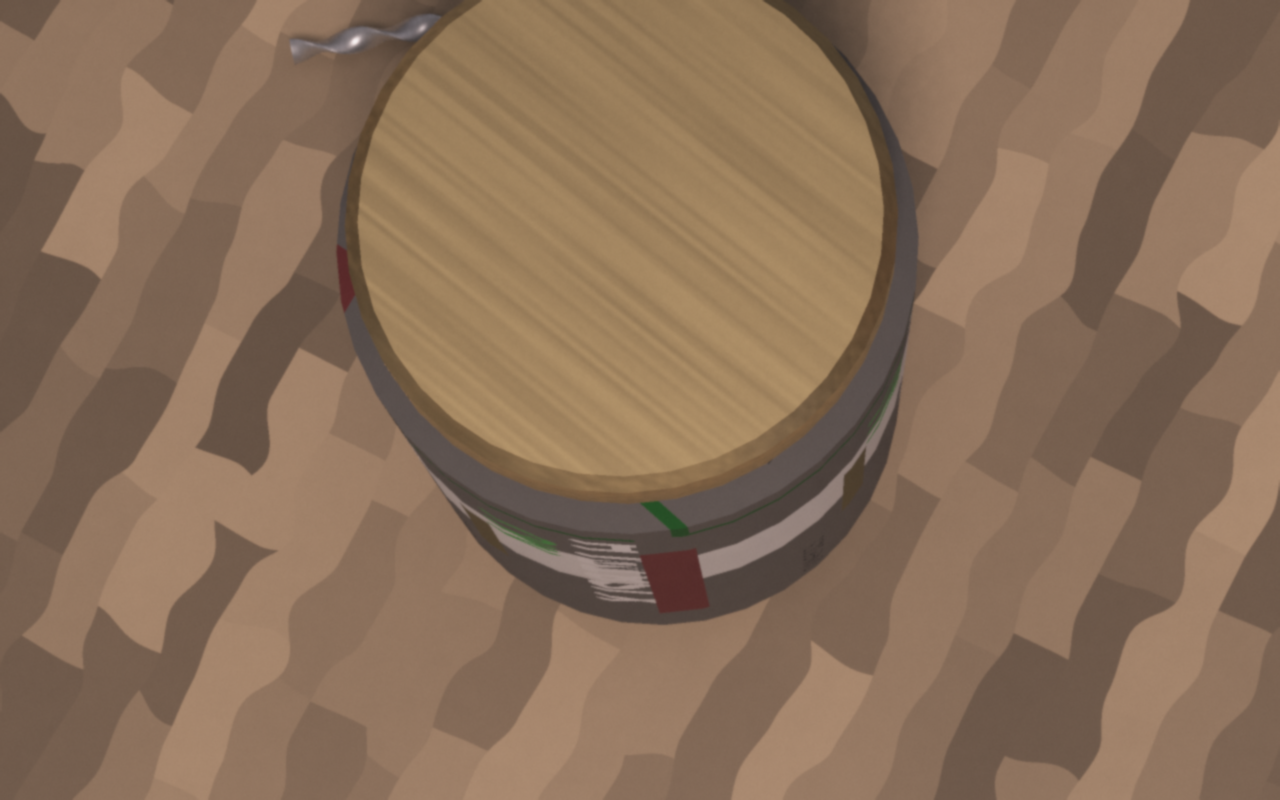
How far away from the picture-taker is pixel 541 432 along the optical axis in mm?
536

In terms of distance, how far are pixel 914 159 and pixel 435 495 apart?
0.335 feet

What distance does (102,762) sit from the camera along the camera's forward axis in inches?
26.85

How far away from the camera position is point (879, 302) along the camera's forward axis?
538 mm

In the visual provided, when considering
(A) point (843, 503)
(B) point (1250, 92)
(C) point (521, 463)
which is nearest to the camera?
(C) point (521, 463)

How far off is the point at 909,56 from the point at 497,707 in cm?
13.5

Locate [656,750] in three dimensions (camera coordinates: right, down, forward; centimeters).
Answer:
(0.3, 6.0, 67.8)

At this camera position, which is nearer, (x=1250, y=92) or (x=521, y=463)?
(x=521, y=463)

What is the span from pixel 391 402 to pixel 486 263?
29mm

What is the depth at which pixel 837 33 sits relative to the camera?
697mm

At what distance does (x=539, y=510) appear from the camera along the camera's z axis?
55.3 centimetres

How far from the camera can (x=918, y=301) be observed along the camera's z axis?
27.11 inches

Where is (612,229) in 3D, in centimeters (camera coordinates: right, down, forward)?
(-0.4, -2.3, 54.0)

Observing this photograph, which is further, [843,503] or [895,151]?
[843,503]

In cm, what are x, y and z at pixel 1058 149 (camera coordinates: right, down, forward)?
(7.3, -4.4, 69.2)

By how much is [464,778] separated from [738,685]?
50mm

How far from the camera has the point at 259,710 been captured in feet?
2.238

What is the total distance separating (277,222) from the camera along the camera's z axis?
696 mm

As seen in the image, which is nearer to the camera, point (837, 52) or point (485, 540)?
point (837, 52)

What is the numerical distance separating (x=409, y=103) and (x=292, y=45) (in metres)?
0.157

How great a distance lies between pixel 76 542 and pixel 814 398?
0.646 ft

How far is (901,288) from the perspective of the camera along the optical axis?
1.821ft

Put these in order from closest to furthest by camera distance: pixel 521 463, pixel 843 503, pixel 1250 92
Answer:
1. pixel 521 463
2. pixel 843 503
3. pixel 1250 92
